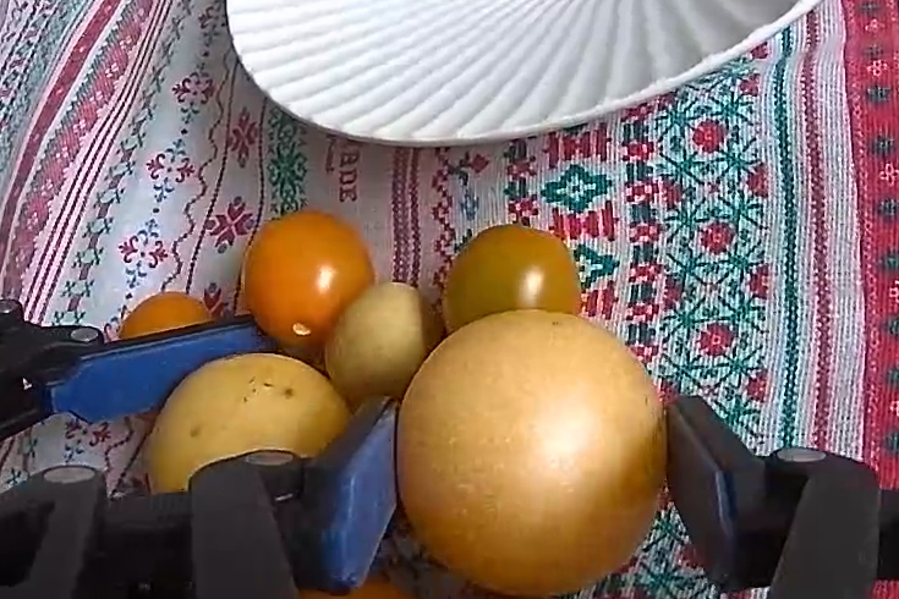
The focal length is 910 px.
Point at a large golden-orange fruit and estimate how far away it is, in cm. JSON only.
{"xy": [533, 437], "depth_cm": 11.8}
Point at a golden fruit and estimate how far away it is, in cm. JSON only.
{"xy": [241, 404], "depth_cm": 18.1}
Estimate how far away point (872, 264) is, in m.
0.167
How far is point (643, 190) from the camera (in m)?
0.197
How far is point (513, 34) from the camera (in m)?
0.222
